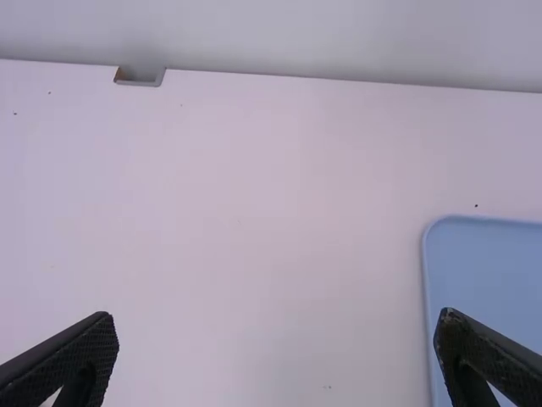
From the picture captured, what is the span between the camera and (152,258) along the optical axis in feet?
1.10

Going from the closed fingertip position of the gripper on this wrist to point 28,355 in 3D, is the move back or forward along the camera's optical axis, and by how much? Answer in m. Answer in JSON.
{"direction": "back", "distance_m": 0.027}

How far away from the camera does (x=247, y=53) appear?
0.43m

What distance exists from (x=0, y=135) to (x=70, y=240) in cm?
18.1

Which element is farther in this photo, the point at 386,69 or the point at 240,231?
the point at 386,69

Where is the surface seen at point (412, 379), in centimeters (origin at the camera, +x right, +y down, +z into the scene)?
(12.1, 14.9, 28.5)

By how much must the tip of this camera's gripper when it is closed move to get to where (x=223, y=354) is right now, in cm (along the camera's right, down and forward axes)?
(-4.5, 9.7, 20.2)

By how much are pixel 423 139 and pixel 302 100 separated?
151 mm

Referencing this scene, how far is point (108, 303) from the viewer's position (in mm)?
317

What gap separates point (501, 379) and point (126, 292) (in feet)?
1.05

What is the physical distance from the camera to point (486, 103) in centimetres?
40.3

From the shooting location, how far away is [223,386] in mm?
287

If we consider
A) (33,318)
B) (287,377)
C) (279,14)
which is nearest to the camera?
(287,377)

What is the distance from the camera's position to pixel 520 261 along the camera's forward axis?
32.2cm

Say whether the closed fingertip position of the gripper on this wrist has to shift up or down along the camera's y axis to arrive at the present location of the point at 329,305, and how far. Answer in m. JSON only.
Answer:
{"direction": "down", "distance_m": 0.057}

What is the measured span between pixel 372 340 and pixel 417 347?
41 mm

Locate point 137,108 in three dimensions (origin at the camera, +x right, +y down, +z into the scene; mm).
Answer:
(-168, -124, 413)

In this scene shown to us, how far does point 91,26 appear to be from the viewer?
418 mm

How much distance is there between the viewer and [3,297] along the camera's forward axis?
32.2 centimetres

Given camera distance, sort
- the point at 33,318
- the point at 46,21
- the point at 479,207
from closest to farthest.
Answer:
1. the point at 33,318
2. the point at 479,207
3. the point at 46,21

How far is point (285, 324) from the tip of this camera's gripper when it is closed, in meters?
0.22

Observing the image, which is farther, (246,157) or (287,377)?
(246,157)

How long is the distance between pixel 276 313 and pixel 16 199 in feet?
1.02

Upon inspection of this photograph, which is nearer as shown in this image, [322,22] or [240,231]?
[240,231]

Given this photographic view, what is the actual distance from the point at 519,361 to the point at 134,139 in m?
0.41

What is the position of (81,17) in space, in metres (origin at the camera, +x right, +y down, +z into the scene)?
(-0.237, -0.236, 0.408)

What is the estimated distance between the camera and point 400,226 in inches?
13.45
